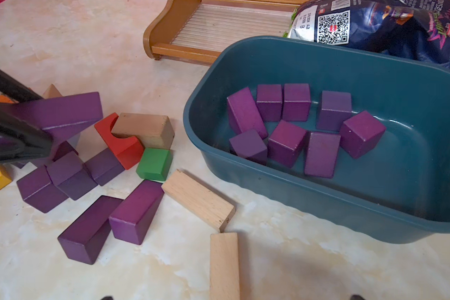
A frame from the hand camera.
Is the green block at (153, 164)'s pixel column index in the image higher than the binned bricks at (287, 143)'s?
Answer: no
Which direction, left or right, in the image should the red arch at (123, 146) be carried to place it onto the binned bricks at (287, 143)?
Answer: right
